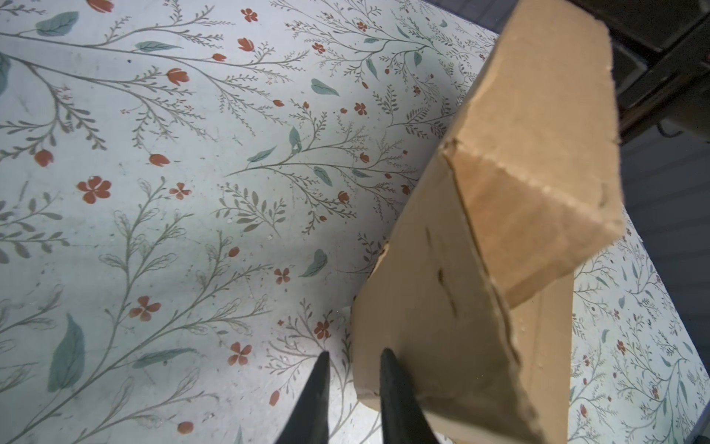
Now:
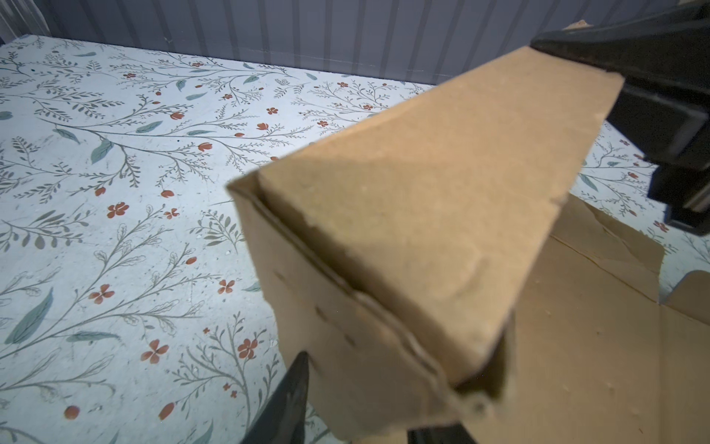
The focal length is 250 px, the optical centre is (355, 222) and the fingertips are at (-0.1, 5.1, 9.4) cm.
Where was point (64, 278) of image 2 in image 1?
[77, 298]
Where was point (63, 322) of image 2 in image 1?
[115, 349]
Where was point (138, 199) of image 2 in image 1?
[119, 170]
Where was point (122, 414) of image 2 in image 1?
[236, 413]
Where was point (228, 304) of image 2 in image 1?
[291, 293]
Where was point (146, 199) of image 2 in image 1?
[132, 171]
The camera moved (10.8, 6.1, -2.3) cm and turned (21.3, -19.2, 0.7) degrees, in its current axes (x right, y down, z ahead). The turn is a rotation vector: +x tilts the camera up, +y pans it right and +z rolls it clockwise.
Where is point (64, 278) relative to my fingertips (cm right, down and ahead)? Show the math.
Match in image 1: (77, 298)
Lens distortion: small
Corrected for the turn = (77, 298) rotated by (-21.3, 19.2, -0.7) degrees = (190, 382)
Parallax in x = 190 - 64 = 126 px
Pixels from centre = 190 - 355 = -165 px
Depth = (focal length * move right - pixels from centre * move ahead) / parallax = (250 * 10.8 - (-165) * (-2.3)) / 126 = (2700 - 379.5) / 126 = 2320.5 / 126 = 18.4 cm
Right of the camera ≈ -21.5 cm
Down from the camera ≈ 3.8 cm
Offset = (right, down, depth) - fingertips = (-21.5, 3.8, 18.4) - (-0.1, 5.1, 9.4) = (-21.4, -1.3, 9.0) cm
Would closing now pinch that exact spot? no
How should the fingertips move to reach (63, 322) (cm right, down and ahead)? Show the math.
Match in image 1: (115, 349)
Lens distortion: small
Corrected for the turn = (115, 349) rotated by (-21.3, 19.2, -0.7) degrees = (203, 446)
Parallax in x = 203 - 63 = 140 px
Pixels from centre = 203 - 355 = -152 px
Depth = (focal length * move right - pixels from centre * move ahead) / parallax = (250 * 10.8 - (-152) * (-2.3)) / 140 = (2700 - 349.6) / 140 = 2350.4 / 140 = 16.8 cm
Right of the camera ≈ -19.7 cm
Down from the camera ≈ 6.3 cm
Offset = (right, down, depth) - fingertips = (-19.7, 6.3, 16.8) - (-0.1, 5.1, 9.4) = (-19.6, 1.2, 7.4) cm
Would closing now pinch that exact spot? no
